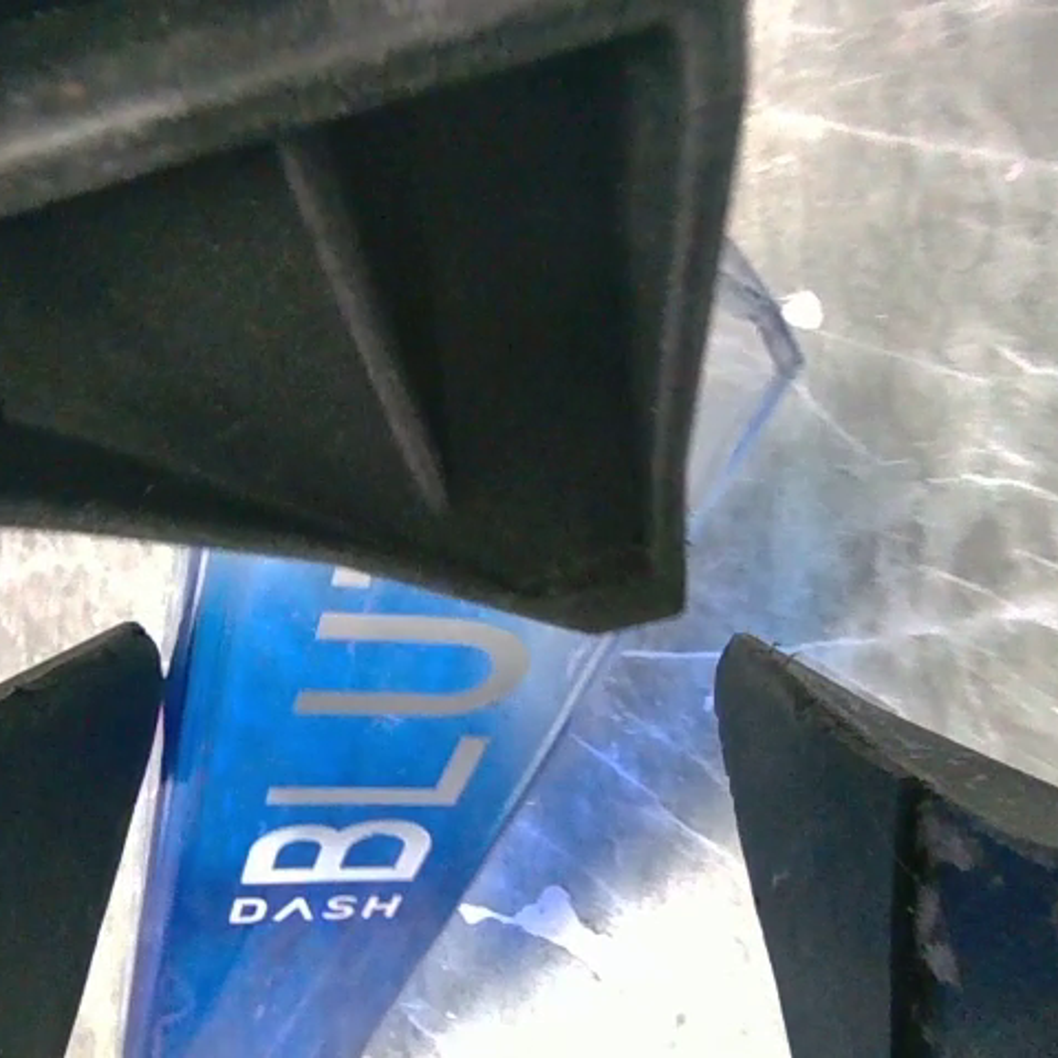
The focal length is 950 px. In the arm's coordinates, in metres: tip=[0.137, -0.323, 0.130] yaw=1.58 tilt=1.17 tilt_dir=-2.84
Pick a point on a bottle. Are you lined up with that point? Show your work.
Bottle: pixel (318, 838)
Going straight down, the gripper lands at: (436, 646)
Error right in the image ≈ -0.014 m
Error up in the image ≈ -0.029 m
Image right, in the arm's axes = (cos(yaw), sin(yaw)) = (cos(1.58), sin(1.58)) = (-0.009, 1.000)
Image up, in the arm's axes = (-sin(yaw), cos(yaw)) = (-1.000, -0.009)
Move = error right * image right + error up * image up = -0.014 * (-0.009, 1.000) + (-0.029) * (-1.000, -0.009) = (0.029, -0.014) m
Goal = tip + move = (0.137, -0.323) + (0.029, -0.014) = (0.166, -0.337) m
Length of the move = sqrt(0.029^2 + (-0.014)^2) = 0.032 m
Lined up (within 0.02 m)? 0.032 >= 0.02, so no
